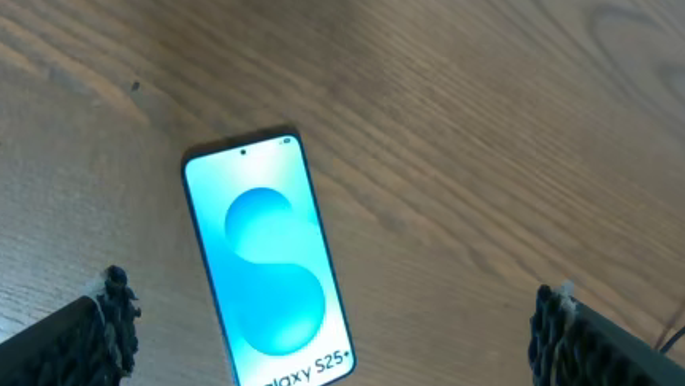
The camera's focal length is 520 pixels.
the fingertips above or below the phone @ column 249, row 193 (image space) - below
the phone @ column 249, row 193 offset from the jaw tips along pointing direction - 18.9cm
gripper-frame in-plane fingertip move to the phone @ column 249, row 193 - 5.1cm to the left, then 9.0cm down
